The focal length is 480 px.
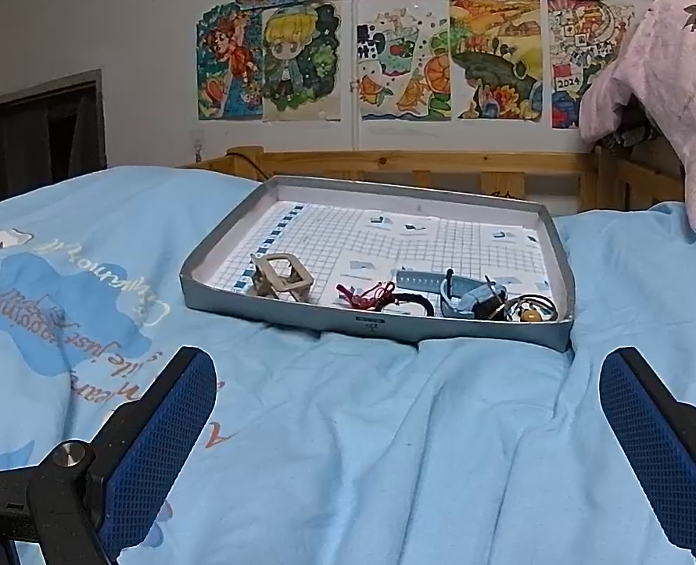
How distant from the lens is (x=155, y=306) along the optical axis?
1.406ft

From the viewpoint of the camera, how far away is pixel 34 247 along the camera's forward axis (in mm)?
443

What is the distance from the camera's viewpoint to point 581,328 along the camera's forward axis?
1.126ft

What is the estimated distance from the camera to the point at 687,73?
1.573 ft

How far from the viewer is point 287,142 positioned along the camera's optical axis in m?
1.41

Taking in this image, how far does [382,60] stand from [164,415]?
4.374 feet

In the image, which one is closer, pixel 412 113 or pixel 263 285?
pixel 263 285

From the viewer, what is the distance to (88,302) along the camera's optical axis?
403mm

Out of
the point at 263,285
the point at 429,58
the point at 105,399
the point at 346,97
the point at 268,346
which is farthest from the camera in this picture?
the point at 346,97

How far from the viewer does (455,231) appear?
0.55 metres

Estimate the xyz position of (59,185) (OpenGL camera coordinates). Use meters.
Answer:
(-0.450, 0.131, -0.635)

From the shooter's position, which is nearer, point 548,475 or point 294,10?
point 548,475

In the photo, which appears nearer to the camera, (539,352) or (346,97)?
(539,352)

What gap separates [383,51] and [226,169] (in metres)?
0.57

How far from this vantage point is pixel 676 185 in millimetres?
698

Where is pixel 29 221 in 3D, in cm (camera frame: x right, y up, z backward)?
(-41.5, 6.2, -52.0)

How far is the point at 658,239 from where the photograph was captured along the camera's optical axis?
44.6 centimetres

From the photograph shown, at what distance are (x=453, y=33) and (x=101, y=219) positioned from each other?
105.7cm

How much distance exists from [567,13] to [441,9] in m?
0.35

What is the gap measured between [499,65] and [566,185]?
0.38 meters

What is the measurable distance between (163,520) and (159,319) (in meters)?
0.25

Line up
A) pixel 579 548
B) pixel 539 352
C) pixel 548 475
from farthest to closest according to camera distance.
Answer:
pixel 539 352 > pixel 548 475 > pixel 579 548

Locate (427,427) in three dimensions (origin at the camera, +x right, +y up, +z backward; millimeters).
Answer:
(45, -86, -272)
